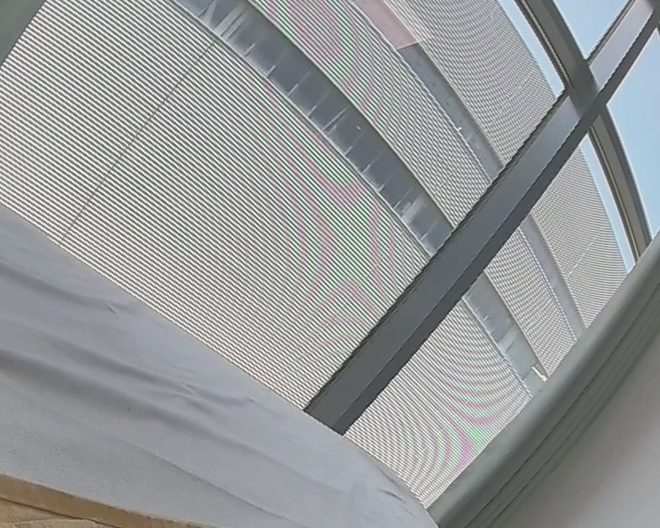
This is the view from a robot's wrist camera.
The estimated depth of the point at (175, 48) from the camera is 107 cm.
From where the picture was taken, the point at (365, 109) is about 135 cm away.
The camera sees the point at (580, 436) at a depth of 185 cm.
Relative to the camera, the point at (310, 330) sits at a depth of 142 cm.
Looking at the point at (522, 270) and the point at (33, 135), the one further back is the point at (522, 270).
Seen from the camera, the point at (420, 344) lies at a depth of 146 cm.
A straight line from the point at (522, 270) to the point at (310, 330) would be 85 cm long.
